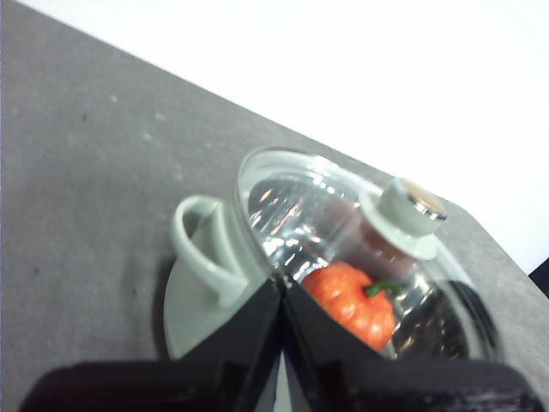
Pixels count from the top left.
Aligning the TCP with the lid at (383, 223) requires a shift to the right.
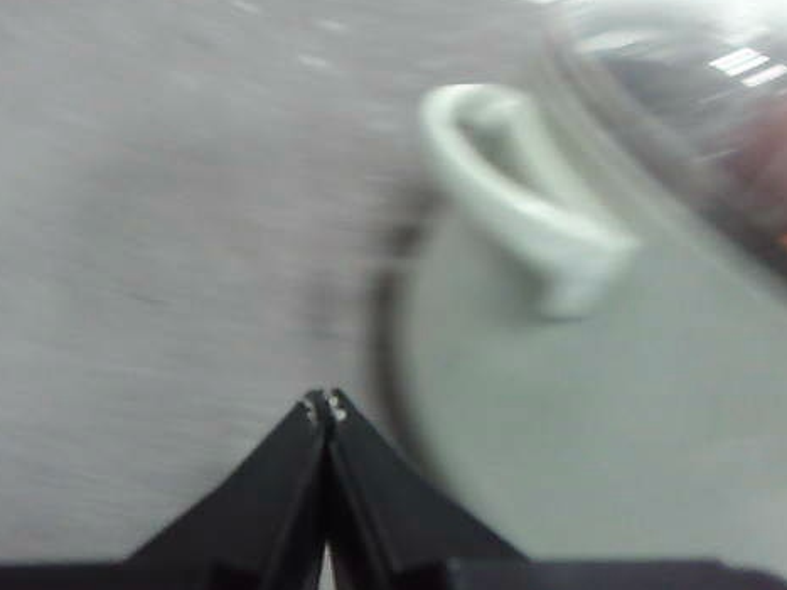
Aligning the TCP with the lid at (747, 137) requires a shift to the right.
